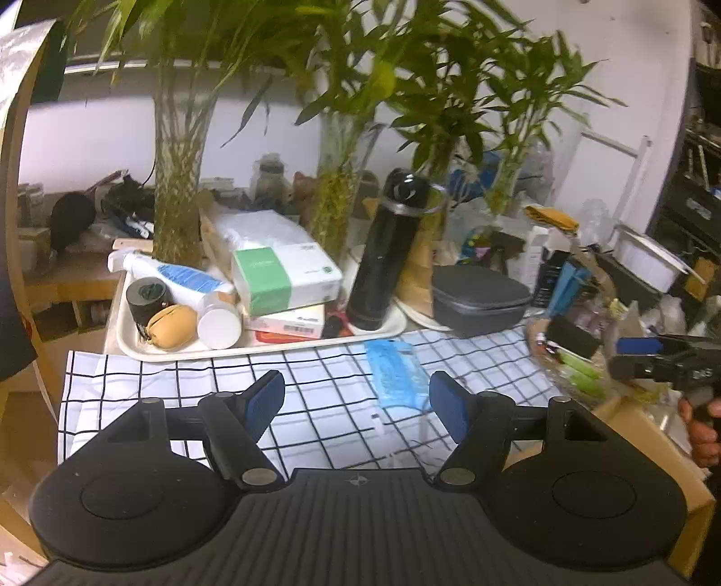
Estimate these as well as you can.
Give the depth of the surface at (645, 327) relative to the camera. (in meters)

Relative to the camera, the surface at (645, 327) sits at a depth of 0.596 meters.

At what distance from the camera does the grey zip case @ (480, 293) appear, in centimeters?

Relative to the camera, the grey zip case @ (480, 293) sits at a depth of 55.2 centimeters.

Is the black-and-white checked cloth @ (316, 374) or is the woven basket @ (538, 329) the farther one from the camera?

Of the black-and-white checked cloth @ (316, 374) and the woven basket @ (538, 329), the more remote from the camera is the woven basket.

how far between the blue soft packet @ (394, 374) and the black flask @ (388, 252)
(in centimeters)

Going straight from the blue soft packet @ (394, 374) to the black flask @ (388, 252) covers 16.6 centimeters.

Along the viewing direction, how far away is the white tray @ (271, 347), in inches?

In camera coordinates, the white tray @ (271, 347) has a depth of 16.2 inches.

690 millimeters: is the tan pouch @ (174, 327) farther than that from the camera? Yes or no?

No.

